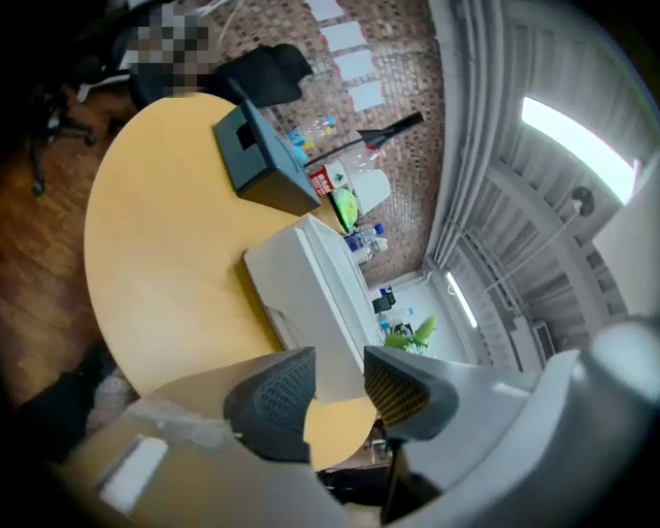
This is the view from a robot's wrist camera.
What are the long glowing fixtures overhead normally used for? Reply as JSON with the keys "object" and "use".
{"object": "ceiling light", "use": "lighting the room"}
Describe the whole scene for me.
This is a wide-angle, tilted view of an indoor room with a light wooden table with rounded edges, seen past a two-fingered gripper. A dark box and a white boxy object sit on the table, with plastic bottles and other items near the wall. The wall has a small brown tile pattern with white papers on it, and the floor looks like dark wood.
Need depth of the point at (320, 300) from the camera. Use m.
approx. 0.13 m
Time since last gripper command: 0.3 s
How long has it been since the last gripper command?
0.3 s
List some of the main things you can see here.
Table, dark box, white boxy object, bottles, plant, gripper
